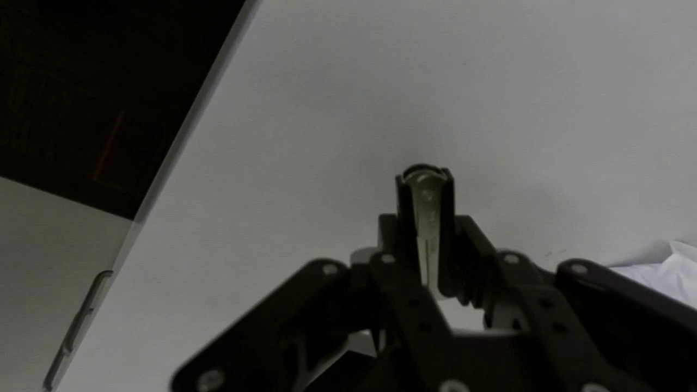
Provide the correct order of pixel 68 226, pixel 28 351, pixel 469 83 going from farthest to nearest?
pixel 28 351 > pixel 68 226 > pixel 469 83

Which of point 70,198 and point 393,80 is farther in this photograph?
point 70,198

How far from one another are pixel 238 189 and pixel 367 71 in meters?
0.075

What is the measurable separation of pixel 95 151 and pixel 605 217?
121.3cm

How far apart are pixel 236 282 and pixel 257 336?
127 mm

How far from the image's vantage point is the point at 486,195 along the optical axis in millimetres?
196

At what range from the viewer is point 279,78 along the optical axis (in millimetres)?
145

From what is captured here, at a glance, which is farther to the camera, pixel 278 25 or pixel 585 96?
pixel 585 96

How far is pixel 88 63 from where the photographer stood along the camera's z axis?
956mm

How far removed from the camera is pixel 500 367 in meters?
0.085

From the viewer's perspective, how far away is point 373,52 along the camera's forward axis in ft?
0.469

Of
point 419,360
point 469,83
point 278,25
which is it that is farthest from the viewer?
point 469,83

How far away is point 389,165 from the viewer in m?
0.176

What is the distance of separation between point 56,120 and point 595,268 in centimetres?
125.1

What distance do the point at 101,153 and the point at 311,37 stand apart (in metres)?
1.170

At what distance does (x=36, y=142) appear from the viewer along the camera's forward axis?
1054mm

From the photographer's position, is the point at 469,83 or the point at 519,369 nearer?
the point at 519,369

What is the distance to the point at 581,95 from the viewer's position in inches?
6.57

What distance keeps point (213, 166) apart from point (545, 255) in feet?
0.619

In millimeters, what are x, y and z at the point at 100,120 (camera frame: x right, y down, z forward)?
(-653, -202, 1043)

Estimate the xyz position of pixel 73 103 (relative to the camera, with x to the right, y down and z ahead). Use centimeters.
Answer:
(-70.0, -23.8, 100.9)

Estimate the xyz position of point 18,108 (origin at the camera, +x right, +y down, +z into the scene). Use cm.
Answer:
(-83.1, -22.5, 100.1)

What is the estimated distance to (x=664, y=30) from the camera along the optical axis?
15.3 cm
